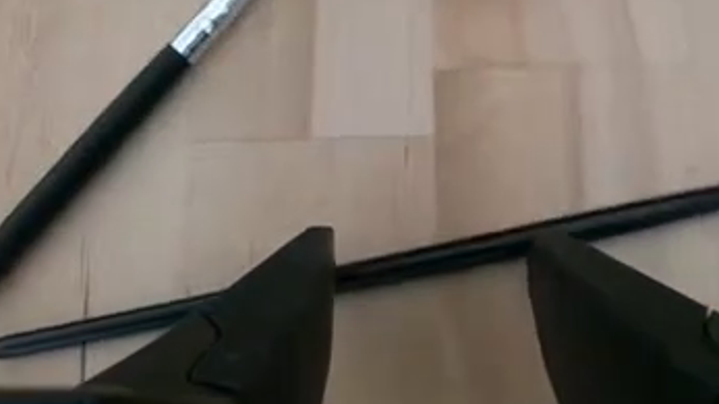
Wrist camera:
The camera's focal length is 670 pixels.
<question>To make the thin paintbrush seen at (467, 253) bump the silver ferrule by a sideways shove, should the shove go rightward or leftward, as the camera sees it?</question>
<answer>Leftward</answer>
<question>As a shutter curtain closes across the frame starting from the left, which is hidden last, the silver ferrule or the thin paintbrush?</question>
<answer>The thin paintbrush</answer>
